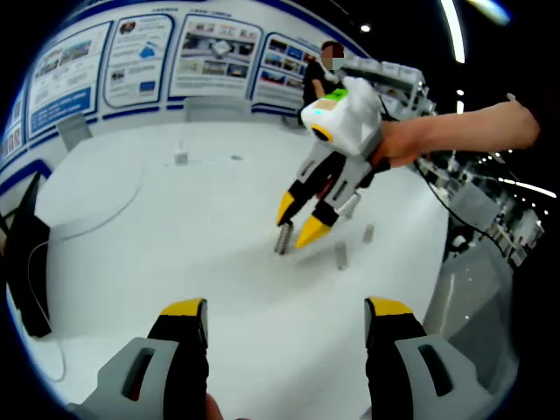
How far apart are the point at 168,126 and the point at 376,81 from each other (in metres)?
2.974

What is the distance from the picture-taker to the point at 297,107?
96.92 inches

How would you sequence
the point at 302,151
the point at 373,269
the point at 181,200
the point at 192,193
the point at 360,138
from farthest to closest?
1. the point at 302,151
2. the point at 192,193
3. the point at 181,200
4. the point at 373,269
5. the point at 360,138

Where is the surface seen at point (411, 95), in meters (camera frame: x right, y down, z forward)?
(1.525, -1.407, 1.468)

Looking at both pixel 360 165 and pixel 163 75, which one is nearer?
pixel 360 165

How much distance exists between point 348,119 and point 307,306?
8.36 inches

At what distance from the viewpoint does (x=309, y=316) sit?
19.8cm

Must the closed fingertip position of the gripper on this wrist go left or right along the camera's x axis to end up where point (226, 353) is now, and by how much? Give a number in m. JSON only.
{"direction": "left", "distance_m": 0.060}

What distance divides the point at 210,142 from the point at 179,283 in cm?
56.5

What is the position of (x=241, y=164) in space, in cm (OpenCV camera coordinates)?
(-11.6, -13.7, 49.4)

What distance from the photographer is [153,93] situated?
1.253 metres

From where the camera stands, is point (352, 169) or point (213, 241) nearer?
point (352, 169)

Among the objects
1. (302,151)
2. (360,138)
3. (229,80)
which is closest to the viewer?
(360,138)

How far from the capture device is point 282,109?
234.8 centimetres

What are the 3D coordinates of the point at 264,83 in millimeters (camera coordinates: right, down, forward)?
(-233, -1662, 1933)

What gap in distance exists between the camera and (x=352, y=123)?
15.0 cm

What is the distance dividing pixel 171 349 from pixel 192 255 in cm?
19.8

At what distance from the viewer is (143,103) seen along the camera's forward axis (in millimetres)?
1256

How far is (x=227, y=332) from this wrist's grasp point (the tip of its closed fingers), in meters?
0.100

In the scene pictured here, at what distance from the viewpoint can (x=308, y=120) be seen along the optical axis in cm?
16.7

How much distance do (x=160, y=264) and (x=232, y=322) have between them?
0.120m

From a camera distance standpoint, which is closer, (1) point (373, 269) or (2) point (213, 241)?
(2) point (213, 241)

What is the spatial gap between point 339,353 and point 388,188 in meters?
0.703

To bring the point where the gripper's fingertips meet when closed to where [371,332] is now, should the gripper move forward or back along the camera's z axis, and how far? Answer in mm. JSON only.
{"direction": "back", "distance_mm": 36}

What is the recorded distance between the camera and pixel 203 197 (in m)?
0.336

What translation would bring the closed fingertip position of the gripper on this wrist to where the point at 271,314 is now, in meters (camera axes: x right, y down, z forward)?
(-0.016, 0.056, 0.076)

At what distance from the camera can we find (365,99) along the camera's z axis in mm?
127
